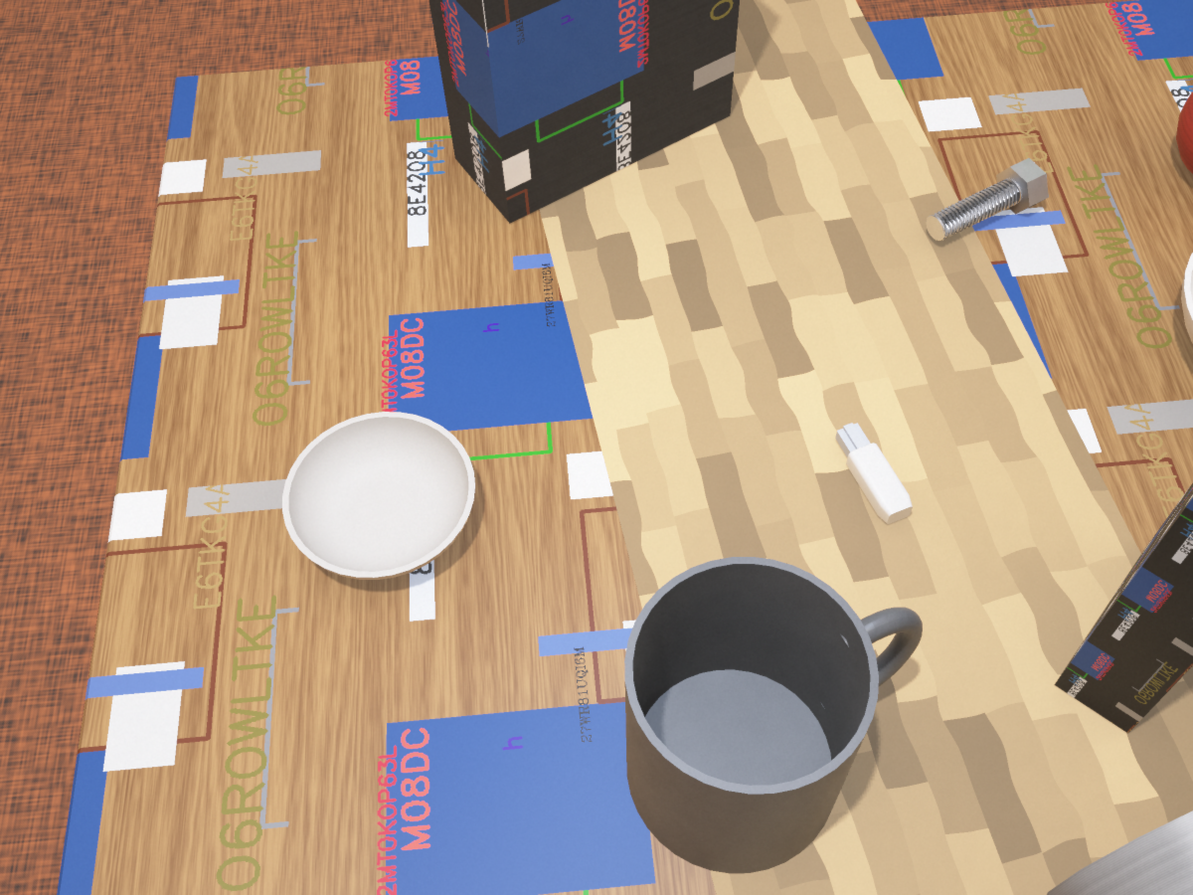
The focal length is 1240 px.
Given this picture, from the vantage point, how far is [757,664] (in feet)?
1.793

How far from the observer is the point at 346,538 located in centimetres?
59.9

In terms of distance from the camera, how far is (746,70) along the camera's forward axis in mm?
779

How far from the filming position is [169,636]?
57.7cm

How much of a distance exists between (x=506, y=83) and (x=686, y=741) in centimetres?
33.8

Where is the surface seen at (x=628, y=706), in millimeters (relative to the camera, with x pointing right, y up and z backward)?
(12, -94, -448)

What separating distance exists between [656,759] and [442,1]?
1.316 ft

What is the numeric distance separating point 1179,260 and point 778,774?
379 millimetres

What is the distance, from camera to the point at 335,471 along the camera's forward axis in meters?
0.614

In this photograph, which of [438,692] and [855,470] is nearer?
[438,692]

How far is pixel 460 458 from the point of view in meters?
0.601

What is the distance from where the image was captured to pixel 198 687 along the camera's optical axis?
0.563 metres

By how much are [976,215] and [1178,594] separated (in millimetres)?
296

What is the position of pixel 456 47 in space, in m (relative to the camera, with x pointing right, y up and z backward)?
(-0.073, 0.209, -0.646)

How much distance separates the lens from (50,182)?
159.5 cm

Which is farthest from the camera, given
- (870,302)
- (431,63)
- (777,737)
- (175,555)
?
(431,63)
